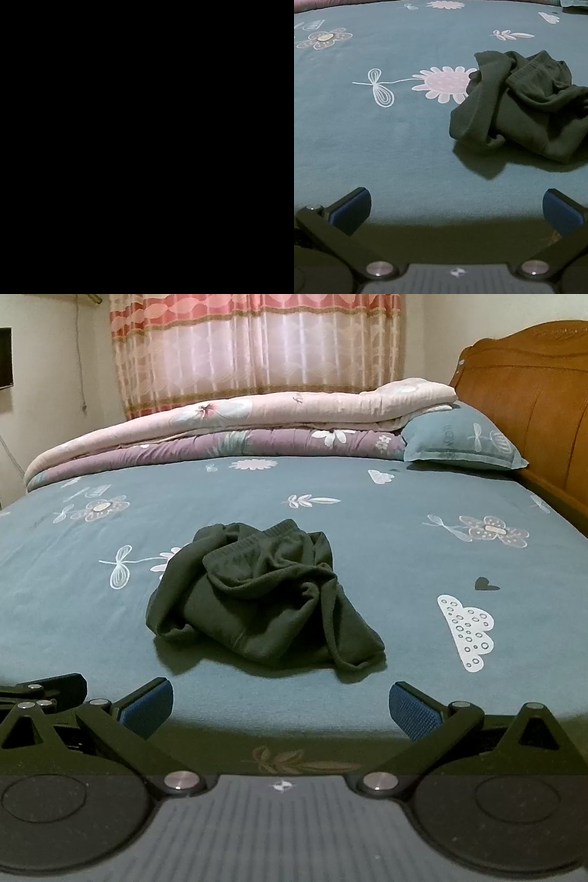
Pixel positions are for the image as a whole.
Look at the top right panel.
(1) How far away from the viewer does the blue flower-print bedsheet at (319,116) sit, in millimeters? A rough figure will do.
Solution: 402 mm
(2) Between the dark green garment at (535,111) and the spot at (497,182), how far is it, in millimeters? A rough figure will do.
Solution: 97 mm
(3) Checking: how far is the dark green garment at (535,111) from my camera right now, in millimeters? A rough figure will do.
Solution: 304 mm
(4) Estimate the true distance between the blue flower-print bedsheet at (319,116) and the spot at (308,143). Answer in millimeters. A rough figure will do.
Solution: 64 mm
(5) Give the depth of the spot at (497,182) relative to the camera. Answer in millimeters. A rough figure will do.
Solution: 307 mm
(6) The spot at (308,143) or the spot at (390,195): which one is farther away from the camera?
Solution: the spot at (308,143)
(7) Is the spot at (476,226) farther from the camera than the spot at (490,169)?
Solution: no
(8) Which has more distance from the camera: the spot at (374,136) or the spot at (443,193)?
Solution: the spot at (374,136)
